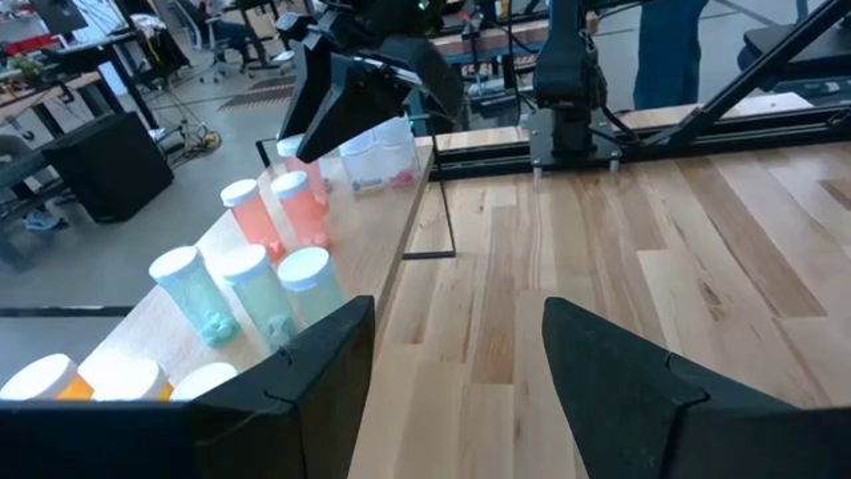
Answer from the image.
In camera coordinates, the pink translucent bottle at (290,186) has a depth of three hundred four millimetres.
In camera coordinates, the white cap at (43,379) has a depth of one hundred eighty-six millimetres.
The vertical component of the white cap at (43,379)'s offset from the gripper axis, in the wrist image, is sixty-five millimetres down.
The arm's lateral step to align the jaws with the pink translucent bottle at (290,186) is one hundred eight millimetres left.
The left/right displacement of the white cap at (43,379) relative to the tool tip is one hundred seventy-nine millimetres left.
